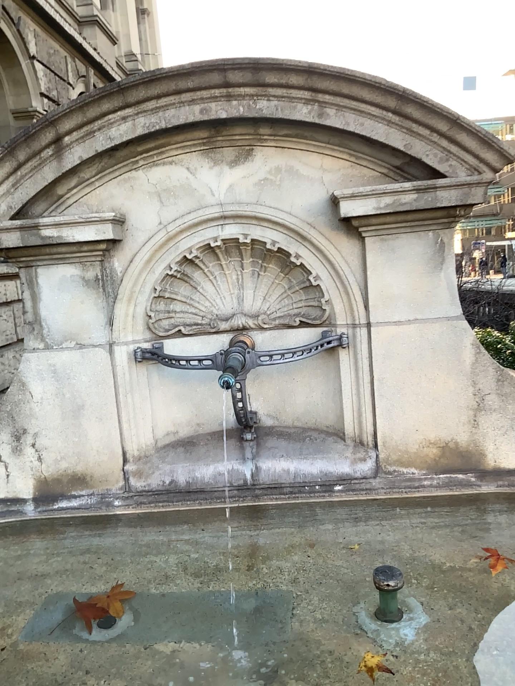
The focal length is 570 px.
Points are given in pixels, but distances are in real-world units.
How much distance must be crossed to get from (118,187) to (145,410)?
2.61ft

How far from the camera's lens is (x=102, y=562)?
83.4 inches

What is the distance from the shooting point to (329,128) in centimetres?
183

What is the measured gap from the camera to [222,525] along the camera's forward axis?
211 centimetres

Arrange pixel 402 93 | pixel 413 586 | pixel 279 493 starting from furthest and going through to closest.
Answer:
pixel 279 493 > pixel 402 93 > pixel 413 586

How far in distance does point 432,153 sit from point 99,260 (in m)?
1.15

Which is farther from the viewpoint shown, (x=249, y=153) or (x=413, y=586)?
(x=249, y=153)

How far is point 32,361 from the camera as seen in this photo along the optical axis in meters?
2.05

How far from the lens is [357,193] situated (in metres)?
1.86

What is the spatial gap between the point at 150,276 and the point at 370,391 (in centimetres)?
88

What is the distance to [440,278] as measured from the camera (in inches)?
75.1

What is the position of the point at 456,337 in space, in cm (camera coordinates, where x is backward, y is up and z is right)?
(-195, -1, 68)

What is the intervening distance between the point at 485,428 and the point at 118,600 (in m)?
1.42

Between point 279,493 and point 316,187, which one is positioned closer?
point 316,187

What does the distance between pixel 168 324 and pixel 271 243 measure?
18.8 inches

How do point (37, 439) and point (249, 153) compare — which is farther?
point (37, 439)

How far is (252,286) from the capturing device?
2094 millimetres

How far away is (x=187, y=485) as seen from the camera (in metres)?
2.08

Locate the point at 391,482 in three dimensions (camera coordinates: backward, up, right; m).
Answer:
(-2.03, -0.52, 0.48)

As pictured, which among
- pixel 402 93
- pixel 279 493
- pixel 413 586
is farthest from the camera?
pixel 279 493

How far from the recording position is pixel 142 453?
2.11 metres

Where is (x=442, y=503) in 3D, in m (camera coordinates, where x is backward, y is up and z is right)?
(-2.03, -0.60, 0.66)

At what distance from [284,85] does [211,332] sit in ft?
2.90
